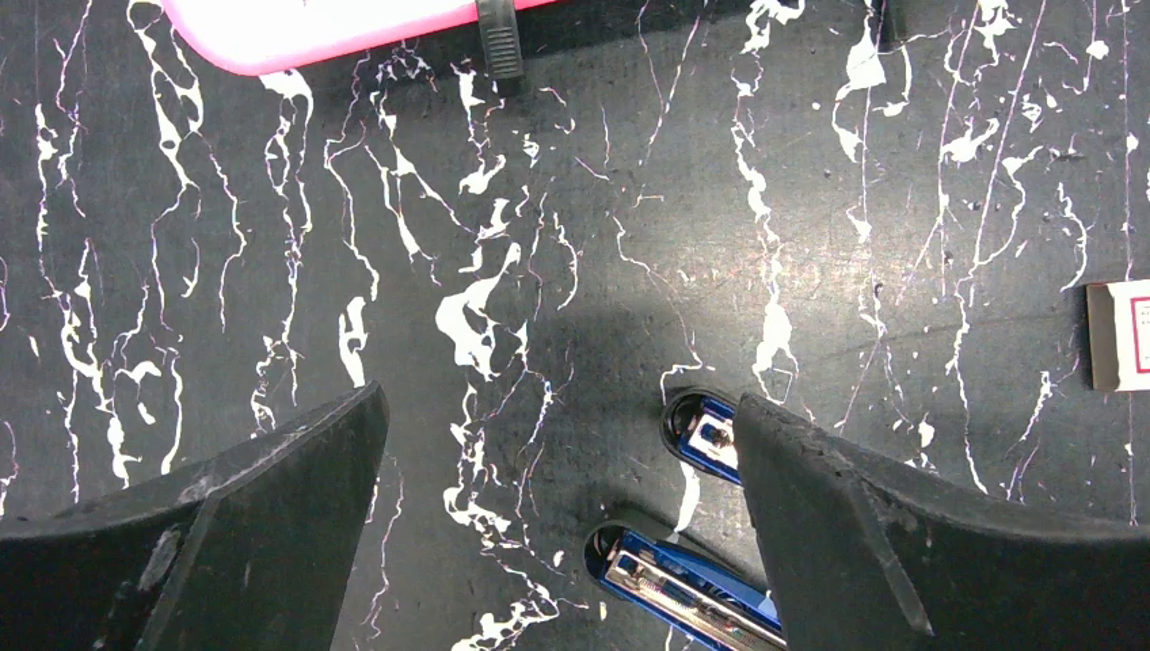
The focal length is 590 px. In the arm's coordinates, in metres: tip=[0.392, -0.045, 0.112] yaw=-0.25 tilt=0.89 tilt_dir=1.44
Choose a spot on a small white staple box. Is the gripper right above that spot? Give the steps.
Small white staple box: pixel (1115, 299)
Spot straight below the gripper: (590, 374)
Gap right in the image ≈ 0.185 m
Gap up in the image ≈ 0.030 m
Image right, in the arm's axes = (cos(yaw), sin(yaw)) = (cos(-0.25), sin(-0.25)) = (0.969, -0.247)
Image up, in the arm's axes = (-sin(yaw), cos(yaw)) = (0.247, 0.969)
Move = gap right × image right + gap up × image up = 0.185 × (0.969, -0.247) + 0.030 × (0.247, 0.969) = (0.187, -0.017) m
New position = tip + move = (0.392, -0.045) + (0.187, -0.017) = (0.579, -0.062) m
Length of the move = √(0.187² + (-0.017)²) = 0.188 m
Lined up (within 0.02 m)? 0.188 ≥ 0.02, so no
